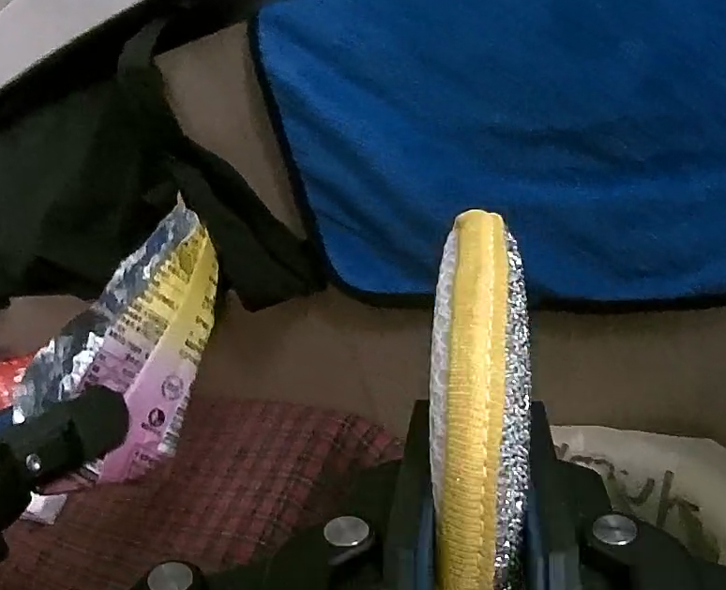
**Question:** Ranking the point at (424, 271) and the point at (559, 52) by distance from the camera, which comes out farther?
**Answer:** It would be the point at (424, 271).

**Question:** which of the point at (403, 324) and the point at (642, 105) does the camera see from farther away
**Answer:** the point at (403, 324)

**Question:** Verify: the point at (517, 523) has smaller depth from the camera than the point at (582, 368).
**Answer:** yes

